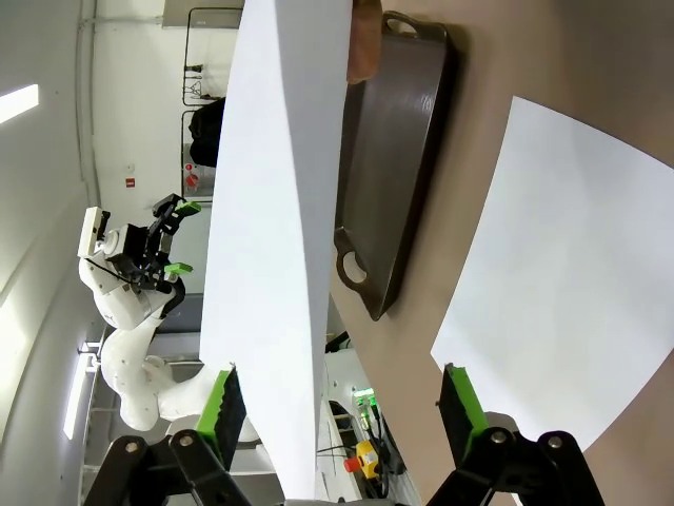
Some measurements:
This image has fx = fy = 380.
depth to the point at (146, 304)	66cm
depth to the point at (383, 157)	53cm
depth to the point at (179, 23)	289cm
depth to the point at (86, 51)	271cm
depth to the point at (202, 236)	428cm
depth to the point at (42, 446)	204cm
